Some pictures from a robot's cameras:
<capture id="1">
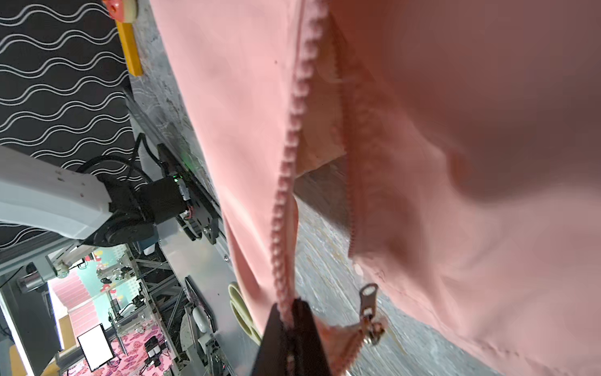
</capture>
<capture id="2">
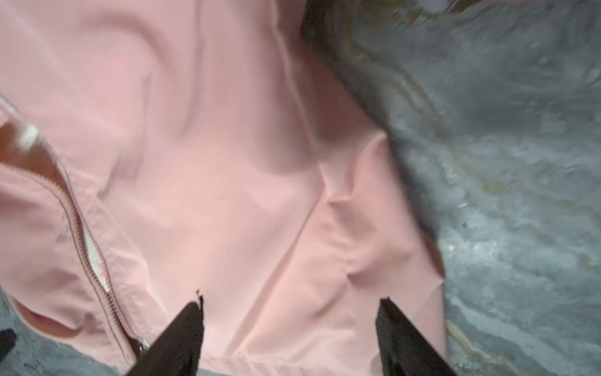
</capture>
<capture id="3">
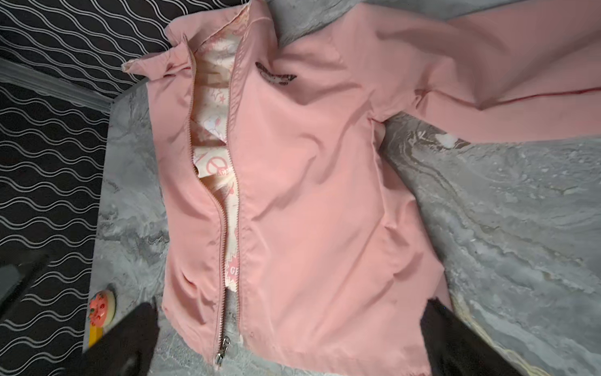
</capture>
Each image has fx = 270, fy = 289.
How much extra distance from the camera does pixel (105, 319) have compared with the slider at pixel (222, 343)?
My estimate is 5.9 inches.

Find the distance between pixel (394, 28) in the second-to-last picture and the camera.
I'd estimate 5.0 inches.

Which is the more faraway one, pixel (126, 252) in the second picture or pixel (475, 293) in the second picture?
My answer is pixel (126, 252) in the second picture.

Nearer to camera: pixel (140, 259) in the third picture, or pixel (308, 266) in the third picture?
Pretty sure it's pixel (308, 266) in the third picture.

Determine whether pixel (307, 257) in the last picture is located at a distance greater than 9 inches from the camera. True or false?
true

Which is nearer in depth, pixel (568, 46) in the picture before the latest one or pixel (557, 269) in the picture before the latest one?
Pretty sure it's pixel (568, 46) in the picture before the latest one.

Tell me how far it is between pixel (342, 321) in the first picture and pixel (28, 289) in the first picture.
It comes to 38.3 inches.

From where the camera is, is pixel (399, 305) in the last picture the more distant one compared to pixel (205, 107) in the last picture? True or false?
false

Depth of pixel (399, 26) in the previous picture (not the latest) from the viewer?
Its depth is about 4.9 inches.

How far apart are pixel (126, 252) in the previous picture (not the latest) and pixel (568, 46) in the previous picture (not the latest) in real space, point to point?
About 11.6 inches apart.

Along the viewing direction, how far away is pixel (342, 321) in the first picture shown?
That's 10.0 inches.

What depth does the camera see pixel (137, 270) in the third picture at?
Its depth is about 22.5 inches.

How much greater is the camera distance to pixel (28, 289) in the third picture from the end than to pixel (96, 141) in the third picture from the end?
Pixel (28, 289) in the third picture from the end sits 6.6 inches further back.

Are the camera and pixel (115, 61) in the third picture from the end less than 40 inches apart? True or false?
true

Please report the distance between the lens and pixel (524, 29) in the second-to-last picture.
Roughly 4.4 inches from the viewpoint.

